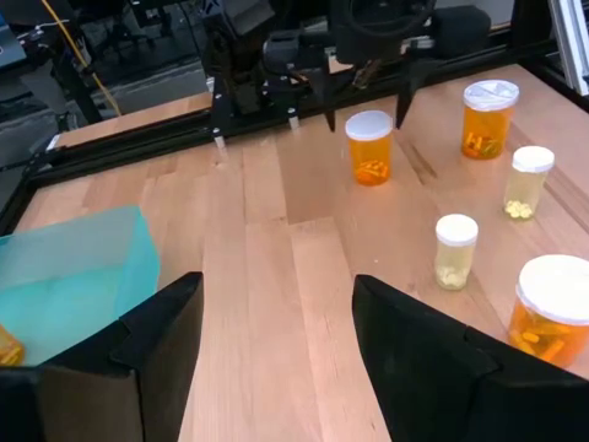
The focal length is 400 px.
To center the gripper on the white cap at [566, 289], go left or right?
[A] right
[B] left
A
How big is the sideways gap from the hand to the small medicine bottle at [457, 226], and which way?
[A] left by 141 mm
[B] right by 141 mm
B
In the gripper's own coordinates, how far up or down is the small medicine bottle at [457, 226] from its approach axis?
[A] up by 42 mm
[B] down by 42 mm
B
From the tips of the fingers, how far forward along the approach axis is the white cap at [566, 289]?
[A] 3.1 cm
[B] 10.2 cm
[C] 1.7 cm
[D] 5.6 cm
B
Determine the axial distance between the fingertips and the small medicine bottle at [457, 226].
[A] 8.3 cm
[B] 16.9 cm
B
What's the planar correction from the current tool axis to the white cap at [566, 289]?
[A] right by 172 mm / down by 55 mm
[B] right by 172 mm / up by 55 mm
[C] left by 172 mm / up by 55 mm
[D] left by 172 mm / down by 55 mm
A
